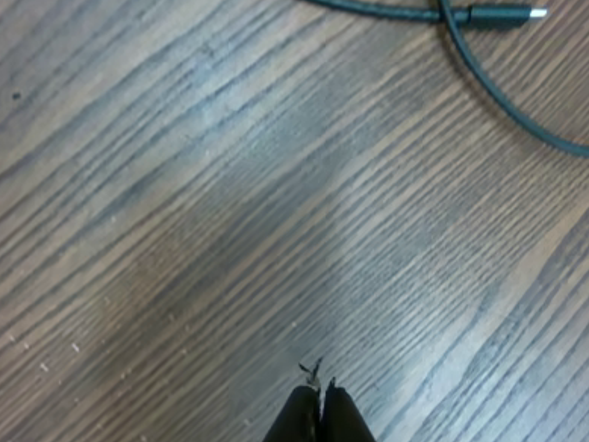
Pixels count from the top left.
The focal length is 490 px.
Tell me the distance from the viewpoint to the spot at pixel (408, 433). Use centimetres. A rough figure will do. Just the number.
20
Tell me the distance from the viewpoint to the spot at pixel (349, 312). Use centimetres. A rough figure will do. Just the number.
19
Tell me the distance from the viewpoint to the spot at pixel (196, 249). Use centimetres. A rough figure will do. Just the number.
18
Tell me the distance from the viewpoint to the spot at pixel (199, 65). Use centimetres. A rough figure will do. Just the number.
18
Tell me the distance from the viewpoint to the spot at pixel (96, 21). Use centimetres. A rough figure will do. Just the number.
18
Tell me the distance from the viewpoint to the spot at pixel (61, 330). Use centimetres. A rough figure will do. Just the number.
18
